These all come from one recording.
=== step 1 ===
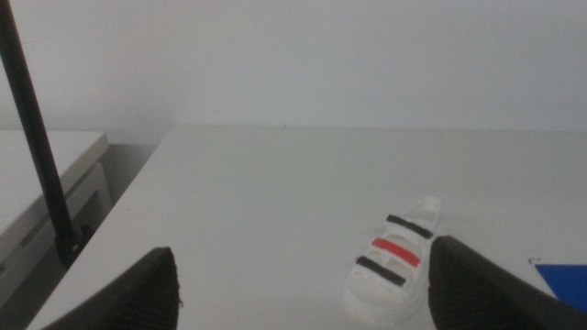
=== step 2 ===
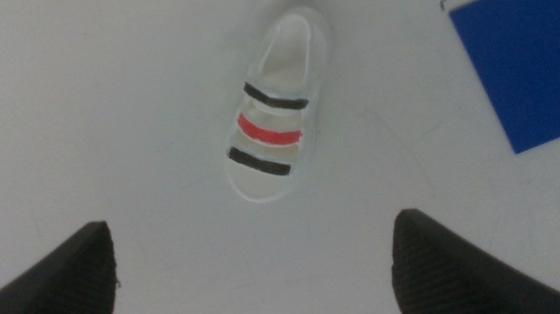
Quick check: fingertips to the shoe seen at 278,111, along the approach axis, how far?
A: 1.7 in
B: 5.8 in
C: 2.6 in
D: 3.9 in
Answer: B: 5.8 in
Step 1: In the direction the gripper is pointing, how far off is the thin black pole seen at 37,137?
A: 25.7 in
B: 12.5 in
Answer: B: 12.5 in
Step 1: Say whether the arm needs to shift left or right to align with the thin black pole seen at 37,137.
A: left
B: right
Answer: A: left
